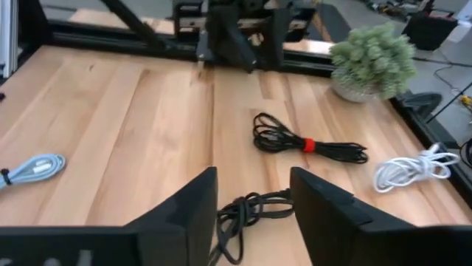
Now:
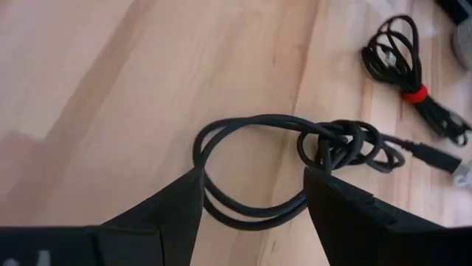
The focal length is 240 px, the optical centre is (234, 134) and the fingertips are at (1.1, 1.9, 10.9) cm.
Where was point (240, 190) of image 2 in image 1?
out of view
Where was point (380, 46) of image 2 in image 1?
[262, 133]
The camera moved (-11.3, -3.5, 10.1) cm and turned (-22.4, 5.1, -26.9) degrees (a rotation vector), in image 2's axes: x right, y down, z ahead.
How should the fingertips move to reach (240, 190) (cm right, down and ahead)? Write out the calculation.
In image 1: out of view, so can't triangulate
Depth by eye ≈ 16.2 cm
Right of the camera = (x − centre x) × depth / focal length = (240 − 234) × 16.2 / 240 = 0.4 cm
Down from the camera = (y − centre y) × depth / focal length = (190 − 134) × 16.2 / 240 = 3.8 cm
From the fingertips = (right, down, depth) − fingertips = (0.4, 3.8, 16.2) − (1.1, 1.9, 10.9) = (-0.7, 1.9, 5.3) cm
Would the fingertips close on that exact spot? no
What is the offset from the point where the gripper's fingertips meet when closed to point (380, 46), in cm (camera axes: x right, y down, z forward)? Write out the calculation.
In image 1: (262, 133)
Lens distortion: small
Without the rotation = (262, 133) rotated by (22.4, -5.1, 26.9) degrees = (262, 47)
Disparity in x = 262 − 380 = -118 px
Pixels from centre = 262 − 234 = 28 px
Depth = (focal length × move right − pixels from centre × move ahead) / disparity = (240 × (-11.3) − 28 × 10.1) / (-118) = (-2712 − 282.8) / (-118) = -2994.8 / (-118) = 25.4 cm
Right of the camera ≈ 15.7 cm
Down from the camera ≈ -9.3 cm
From the fingertips = (right, down, depth) − fingertips = (15.7, -9.3, 25.4) − (1.1, 1.9, 10.9) = (14.6, -11.2, 14.5) cm
Would the fingertips close on that exact spot? no
